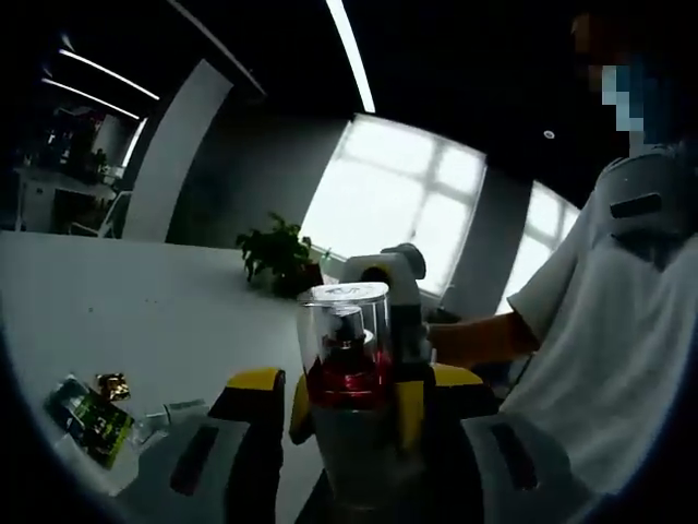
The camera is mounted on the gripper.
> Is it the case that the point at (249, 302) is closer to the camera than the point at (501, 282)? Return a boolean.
True
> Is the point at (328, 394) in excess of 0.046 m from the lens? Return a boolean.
True
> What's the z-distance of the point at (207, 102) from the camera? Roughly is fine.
1.9 m
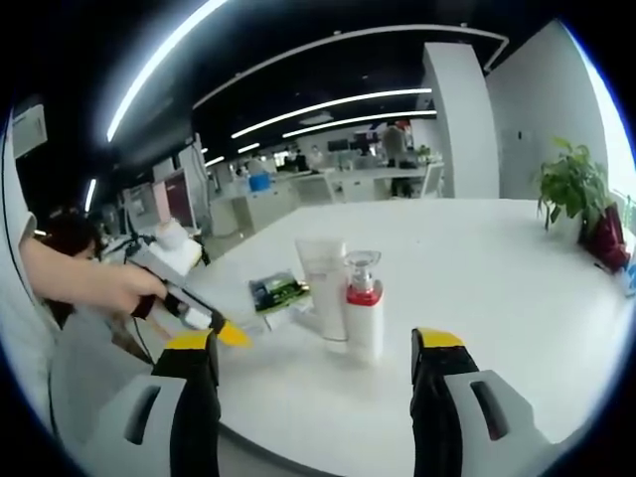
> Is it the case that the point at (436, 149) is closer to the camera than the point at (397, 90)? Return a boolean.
False
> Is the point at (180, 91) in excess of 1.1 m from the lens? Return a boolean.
False
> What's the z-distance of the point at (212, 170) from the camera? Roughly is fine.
4.8 m
